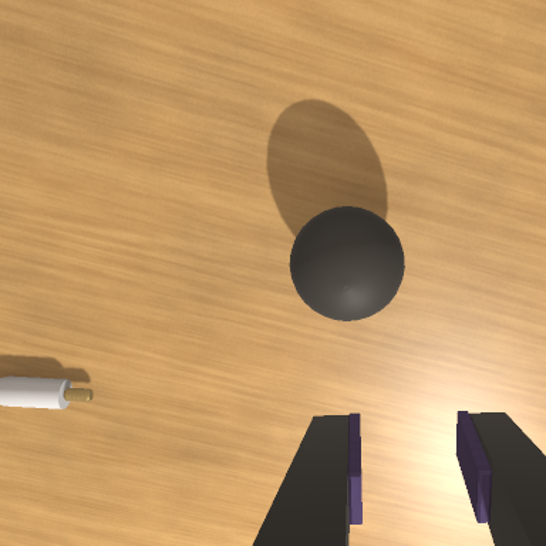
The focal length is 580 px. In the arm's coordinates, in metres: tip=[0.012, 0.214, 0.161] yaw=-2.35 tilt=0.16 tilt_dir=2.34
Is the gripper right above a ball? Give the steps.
Ball: at (347, 263)
Where the gripper would land: (388, 279)
Error right in the picture ≈ -0.013 m
Error up in the picture ≈ 0.008 m
Picture right, in the arm's axes = (cos(yaw), sin(yaw)) = (cos(-2.35), sin(-2.35)) = (-0.703, -0.711)
Picture up, in the arm's axes = (-sin(yaw), cos(yaw)) = (0.711, -0.703)
Move = error right · picture right + error up · picture up = -0.013 · (-0.703, -0.711) + 0.008 · (0.711, -0.703) = (0.015, 0.004) m
Goal = tip + move = (0.012, 0.214) + (0.015, 0.004) = (0.027, 0.218) m
Length of the move = √(0.015² + 0.004²) = 0.016 m
Lined up (within 0.02 m)? 0.016 < 0.02, so yes
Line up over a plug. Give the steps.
Plug: at (36, 393)
Where the gripper would land: (388, 279)
Error right in the picture ≈ -0.145 m
Error up in the picture ≈ -0.060 m
Picture right, in the arm's axes = (cos(yaw), sin(yaw)) = (cos(-2.35), sin(-2.35)) = (-0.703, -0.711)
Picture up, in the arm's axes = (-sin(yaw), cos(yaw)) = (0.711, -0.703)
Move = error right · picture right + error up · picture up = -0.145 · (-0.703, -0.711) + (-0.060) · (0.711, -0.703) = (0.059, 0.145) m
Goal = tip + move = (0.012, 0.214) + (0.059, 0.145) = (0.071, 0.359) m
Length of the move = √(0.059² + 0.145²) = 0.157 m
Lined up before the move (within 0.02 m)? 0.157 ≥ 0.02, so no
